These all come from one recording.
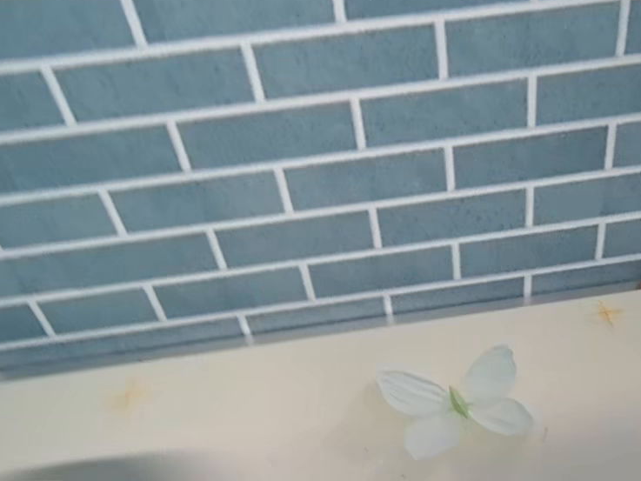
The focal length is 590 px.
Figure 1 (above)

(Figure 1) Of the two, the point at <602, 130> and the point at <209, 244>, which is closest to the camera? point at <602, 130>
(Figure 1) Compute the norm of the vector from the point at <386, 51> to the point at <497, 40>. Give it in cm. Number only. 7.3
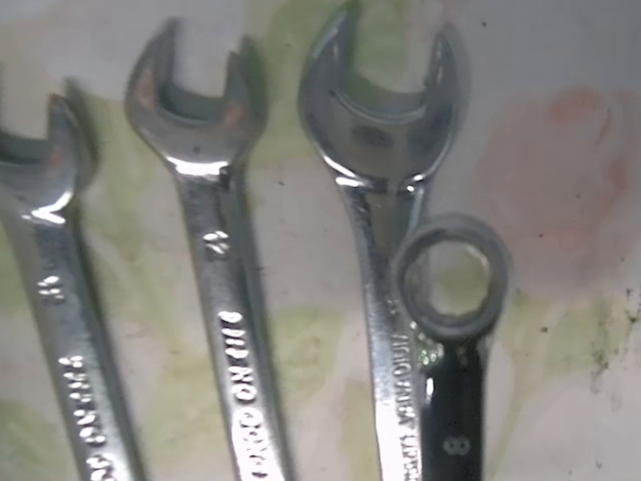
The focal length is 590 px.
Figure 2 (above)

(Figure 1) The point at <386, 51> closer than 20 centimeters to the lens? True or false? false
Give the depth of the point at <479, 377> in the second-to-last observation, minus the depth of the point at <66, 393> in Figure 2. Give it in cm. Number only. 26.3
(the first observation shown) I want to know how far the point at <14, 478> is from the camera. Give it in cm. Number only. 44.3
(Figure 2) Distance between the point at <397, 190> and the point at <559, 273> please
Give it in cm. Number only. 4.6
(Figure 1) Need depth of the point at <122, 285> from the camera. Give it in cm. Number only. 50.6
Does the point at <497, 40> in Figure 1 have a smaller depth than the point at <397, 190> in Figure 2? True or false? false
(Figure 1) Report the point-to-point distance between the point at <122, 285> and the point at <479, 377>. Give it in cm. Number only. 29.1
